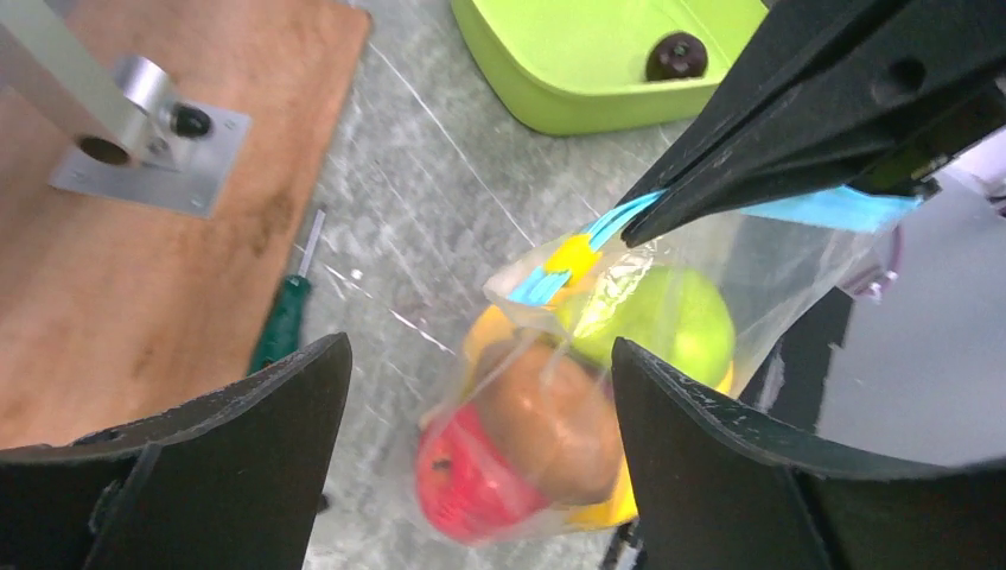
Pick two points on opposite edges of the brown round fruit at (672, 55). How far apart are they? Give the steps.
Physical size ≈ 5.9 cm
Edge pixels: (647, 58), (706, 53)
Size in pixels = sqrt((706 - 647)^2 + (58 - 53)^2) = 59 px
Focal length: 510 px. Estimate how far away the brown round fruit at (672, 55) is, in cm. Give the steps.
Depth = focal length * physical size / size in pixels = 510 * 5.9 / 59 = 51.0 cm
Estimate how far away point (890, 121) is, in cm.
13.9
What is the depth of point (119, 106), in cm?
29.4
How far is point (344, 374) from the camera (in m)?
0.146
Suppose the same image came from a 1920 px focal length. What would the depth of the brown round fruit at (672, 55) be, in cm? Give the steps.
Depth = focal length * physical size / size in pixels = 1920 * 5.9 / 59 = 192.0 cm
